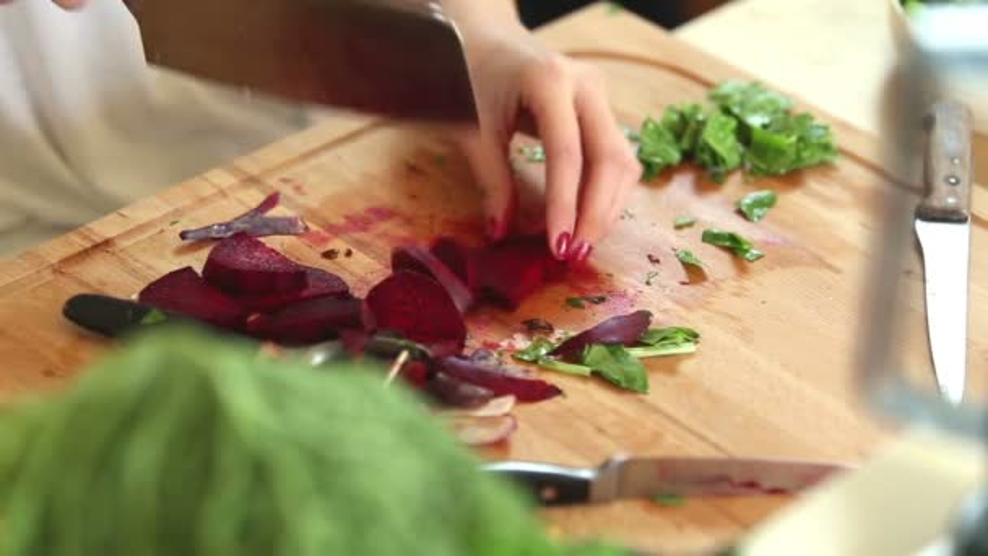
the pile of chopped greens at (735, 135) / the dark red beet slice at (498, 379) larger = The pile of chopped greens.
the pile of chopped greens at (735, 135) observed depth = 1136 millimeters.
